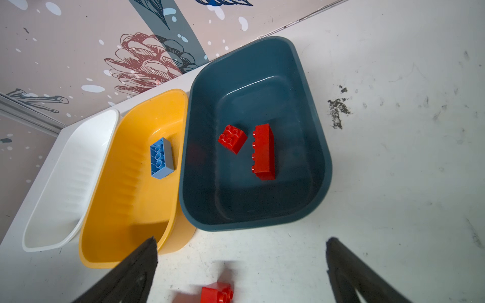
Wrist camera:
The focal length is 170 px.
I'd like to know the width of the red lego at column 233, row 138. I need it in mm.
36 millimeters.
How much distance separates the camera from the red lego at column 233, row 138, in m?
0.255 meters.
